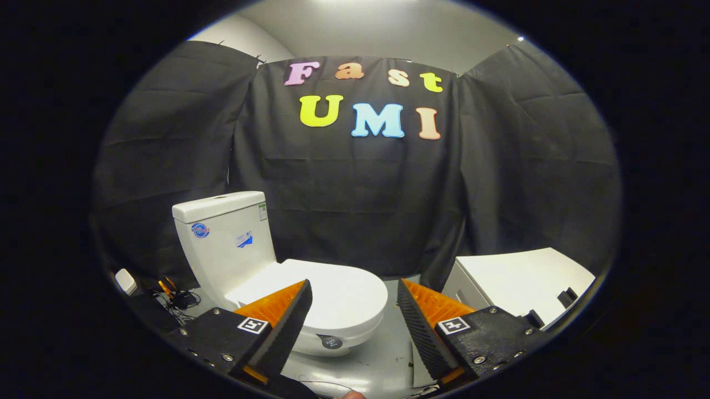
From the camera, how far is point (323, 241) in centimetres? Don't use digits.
One hundred eighteen centimetres

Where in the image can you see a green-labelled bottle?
Not found

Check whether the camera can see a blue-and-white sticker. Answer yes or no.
Yes

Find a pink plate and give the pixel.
Not in the image

